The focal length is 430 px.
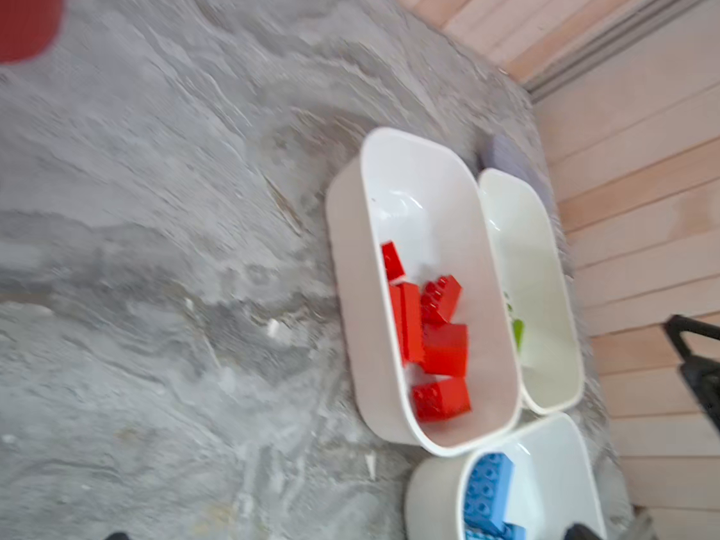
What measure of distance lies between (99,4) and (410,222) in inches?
11.81

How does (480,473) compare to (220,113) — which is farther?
(480,473)

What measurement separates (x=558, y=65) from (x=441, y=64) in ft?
1.072

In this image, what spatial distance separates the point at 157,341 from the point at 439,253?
0.969 ft

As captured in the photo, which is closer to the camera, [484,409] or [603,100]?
[484,409]

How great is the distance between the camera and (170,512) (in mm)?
228

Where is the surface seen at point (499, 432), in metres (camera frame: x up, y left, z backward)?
(-0.125, -0.113, -0.345)

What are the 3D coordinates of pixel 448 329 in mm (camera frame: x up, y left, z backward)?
(-52, -79, -390)

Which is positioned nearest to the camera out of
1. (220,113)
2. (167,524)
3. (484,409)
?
(167,524)

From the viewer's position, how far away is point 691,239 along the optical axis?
699 millimetres

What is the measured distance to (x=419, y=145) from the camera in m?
0.390

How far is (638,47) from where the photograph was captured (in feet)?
2.459

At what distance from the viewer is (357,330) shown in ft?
1.091

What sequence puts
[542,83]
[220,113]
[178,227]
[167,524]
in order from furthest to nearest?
[542,83]
[220,113]
[178,227]
[167,524]

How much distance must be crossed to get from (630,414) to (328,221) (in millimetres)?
687

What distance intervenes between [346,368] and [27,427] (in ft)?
0.690

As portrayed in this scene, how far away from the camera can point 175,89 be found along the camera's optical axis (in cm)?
31.0

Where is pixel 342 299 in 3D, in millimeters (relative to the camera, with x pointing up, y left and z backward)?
(-24, 15, -353)

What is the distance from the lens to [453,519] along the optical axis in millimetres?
292

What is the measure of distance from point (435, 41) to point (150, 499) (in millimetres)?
601

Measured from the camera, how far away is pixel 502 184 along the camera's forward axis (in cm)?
51.1

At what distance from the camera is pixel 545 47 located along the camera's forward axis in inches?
30.37

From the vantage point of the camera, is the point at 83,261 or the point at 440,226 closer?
the point at 83,261
